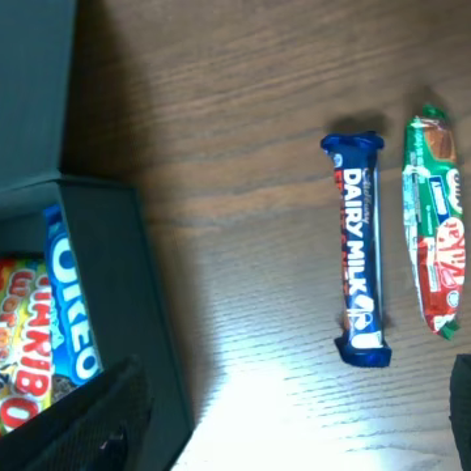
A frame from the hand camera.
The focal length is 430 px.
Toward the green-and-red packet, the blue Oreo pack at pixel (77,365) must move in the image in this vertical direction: up.
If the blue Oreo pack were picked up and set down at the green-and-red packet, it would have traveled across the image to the right.
